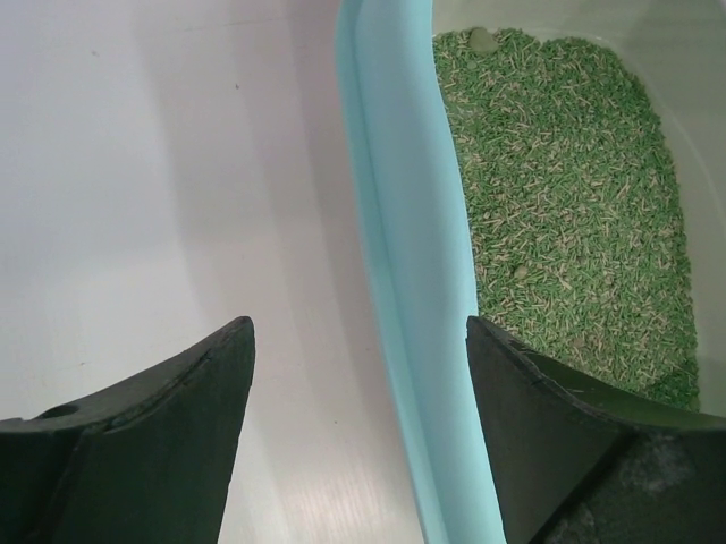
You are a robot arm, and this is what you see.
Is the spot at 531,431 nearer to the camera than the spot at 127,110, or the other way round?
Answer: The spot at 531,431
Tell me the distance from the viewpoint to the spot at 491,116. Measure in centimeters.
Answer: 38.7 cm
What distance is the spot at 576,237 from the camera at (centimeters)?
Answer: 36.9 cm
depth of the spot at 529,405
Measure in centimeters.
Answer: 9.4 cm
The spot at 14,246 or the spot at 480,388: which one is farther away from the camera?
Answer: The spot at 14,246
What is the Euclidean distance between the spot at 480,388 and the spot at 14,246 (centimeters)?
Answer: 34.7 cm
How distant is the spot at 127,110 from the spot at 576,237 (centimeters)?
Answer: 37.7 cm
